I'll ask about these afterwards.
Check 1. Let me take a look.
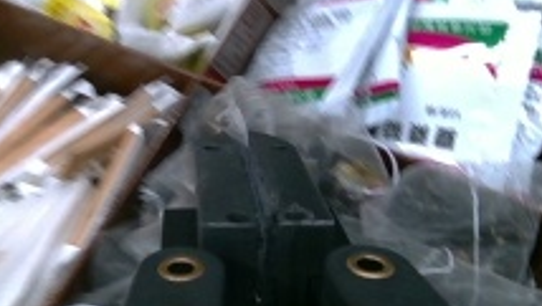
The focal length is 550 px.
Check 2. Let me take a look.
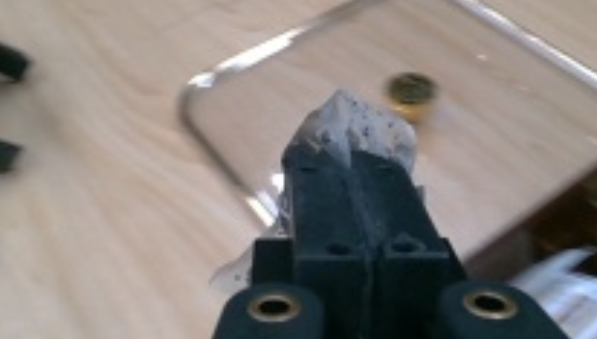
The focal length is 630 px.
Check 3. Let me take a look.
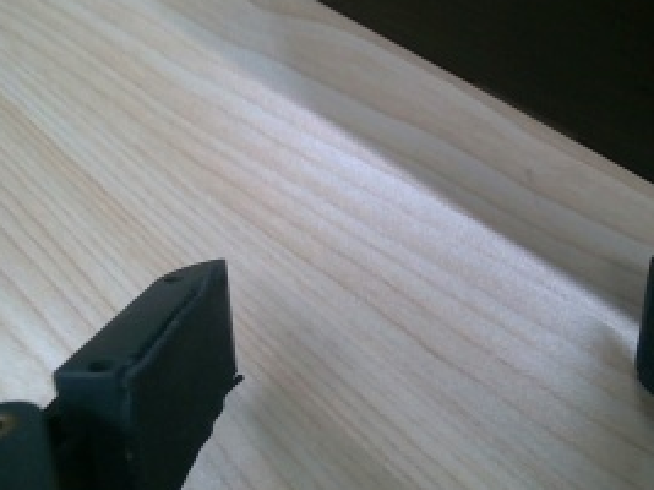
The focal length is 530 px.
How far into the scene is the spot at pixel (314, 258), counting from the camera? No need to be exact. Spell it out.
One hundred twenty millimetres
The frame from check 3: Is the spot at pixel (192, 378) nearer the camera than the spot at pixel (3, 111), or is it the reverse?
The spot at pixel (192, 378)
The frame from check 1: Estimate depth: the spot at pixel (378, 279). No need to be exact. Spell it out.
Seventy-two millimetres
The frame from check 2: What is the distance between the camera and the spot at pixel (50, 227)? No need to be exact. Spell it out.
Three hundred eighty-seven millimetres
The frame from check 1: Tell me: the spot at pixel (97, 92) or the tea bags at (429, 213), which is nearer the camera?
The tea bags at (429, 213)
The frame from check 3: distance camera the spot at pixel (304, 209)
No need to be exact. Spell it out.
One hundred twenty-seven millimetres
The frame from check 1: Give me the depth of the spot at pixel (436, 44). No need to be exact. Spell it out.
Two hundred eighteen millimetres
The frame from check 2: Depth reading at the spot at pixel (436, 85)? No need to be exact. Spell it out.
Four hundred two millimetres
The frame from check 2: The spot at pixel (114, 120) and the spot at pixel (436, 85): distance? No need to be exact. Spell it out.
Two hundred twenty-four millimetres
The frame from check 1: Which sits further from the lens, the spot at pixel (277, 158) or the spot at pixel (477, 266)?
The spot at pixel (477, 266)
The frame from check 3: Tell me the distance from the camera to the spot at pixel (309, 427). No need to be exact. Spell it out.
One hundred four millimetres
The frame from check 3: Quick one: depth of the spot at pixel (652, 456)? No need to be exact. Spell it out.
Eighty-nine millimetres
